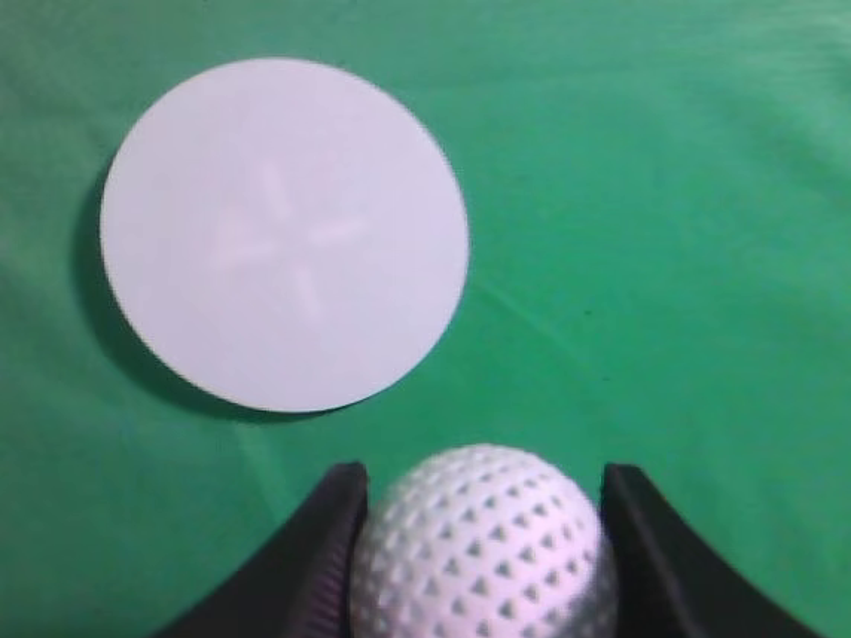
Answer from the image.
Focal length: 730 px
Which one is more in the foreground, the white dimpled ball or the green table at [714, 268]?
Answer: The white dimpled ball is closer.
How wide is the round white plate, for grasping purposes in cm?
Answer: Approximately 12.0 cm.
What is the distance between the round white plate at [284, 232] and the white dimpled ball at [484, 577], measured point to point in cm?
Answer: Roughly 17.9 cm in a straight line.
